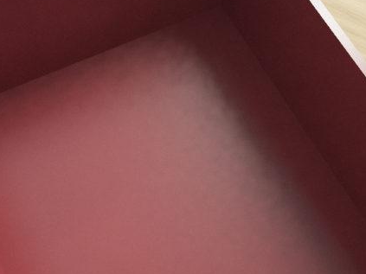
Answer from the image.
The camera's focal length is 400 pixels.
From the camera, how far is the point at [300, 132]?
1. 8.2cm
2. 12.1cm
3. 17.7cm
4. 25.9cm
4.

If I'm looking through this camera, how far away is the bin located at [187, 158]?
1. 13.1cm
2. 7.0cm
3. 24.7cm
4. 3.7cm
3.

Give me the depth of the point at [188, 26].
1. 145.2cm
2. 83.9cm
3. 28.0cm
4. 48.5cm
3.

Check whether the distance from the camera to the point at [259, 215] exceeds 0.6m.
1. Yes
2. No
2.

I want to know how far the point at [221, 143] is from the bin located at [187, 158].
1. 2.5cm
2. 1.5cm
1.

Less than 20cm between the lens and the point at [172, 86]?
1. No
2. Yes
1.

